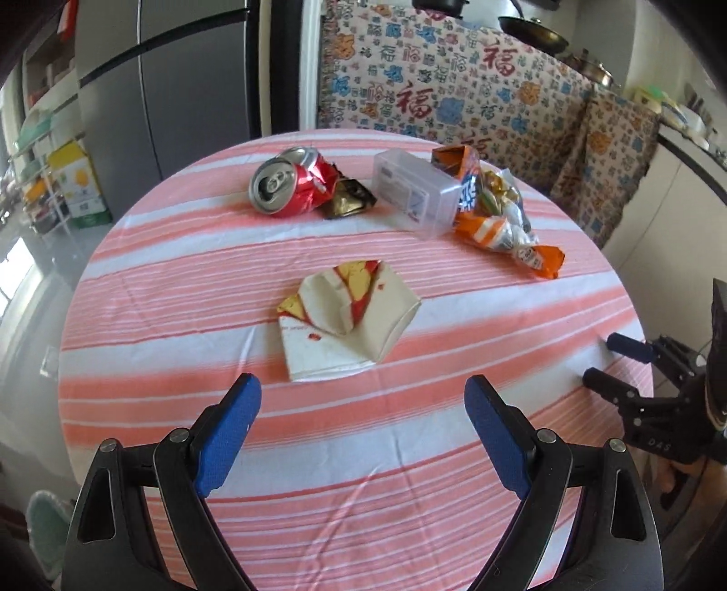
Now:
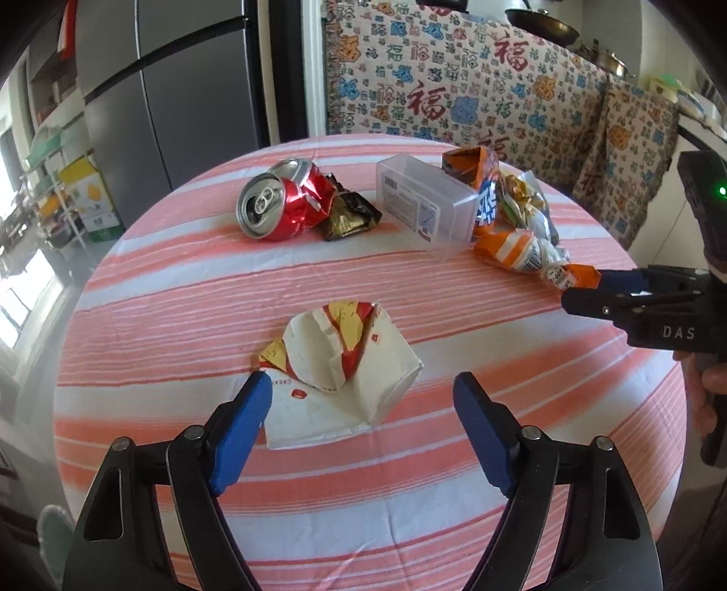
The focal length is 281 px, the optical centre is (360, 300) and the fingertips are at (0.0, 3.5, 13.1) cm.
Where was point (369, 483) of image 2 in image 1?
[377, 413]
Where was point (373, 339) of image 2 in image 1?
[379, 288]
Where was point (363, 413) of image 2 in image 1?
[369, 352]
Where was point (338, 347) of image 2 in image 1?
[347, 299]
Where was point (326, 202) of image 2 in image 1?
[330, 185]
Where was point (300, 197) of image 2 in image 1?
[308, 180]
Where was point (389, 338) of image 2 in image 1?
[394, 286]
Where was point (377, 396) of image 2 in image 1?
[381, 338]
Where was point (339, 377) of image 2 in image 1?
[348, 324]
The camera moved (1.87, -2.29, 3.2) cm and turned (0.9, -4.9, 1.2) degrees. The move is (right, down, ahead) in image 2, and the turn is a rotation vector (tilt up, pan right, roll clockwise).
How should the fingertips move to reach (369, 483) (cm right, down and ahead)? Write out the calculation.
Match in image 1: (377, 413)
Lens distortion: too large to triangulate
Estimated depth ≈ 11.3 cm
Right of the camera ≈ 0.4 cm
Down from the camera ≈ 8.7 cm
Offset = (right, down, depth) - fingertips = (0.4, 8.7, 11.3) - (0.0, 3.5, 13.1) = (0.4, 5.2, -1.8) cm
Between the fingers? no
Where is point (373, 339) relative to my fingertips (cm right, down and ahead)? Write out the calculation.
Match in image 1: (379, 288)
Lens distortion: small
Without the rotation = (379, 288) rotated by (-0.9, 4.9, -1.2) degrees = (403, 292)
Disparity in y = 292 - 339 = -47 px
Pixels from centre = 292 - 300 = -8 px
Depth = (focal length × move down - pixels from centre × move ahead) / disparity = (281 × (-2.29) - (-8) × 3.2) / (-47) = (-643.49 - (-25.6)) / (-47) = -617.89 / (-47) = 13.1 cm
Right of the camera = (x - centre x) × depth / focal length = (373 - 360) × 13.1 / 281 = 0.6 cm
Down from the camera = (y - centre y) × depth / focal length = (339 - 300) × 13.1 / 281 = 1.8 cm
Offset = (right, down, depth) - fingertips = (0.6, 1.8, 13.1) - (0.0, 3.5, 13.1) = (0.6, -1.7, 0.0) cm
Between the fingers? maybe
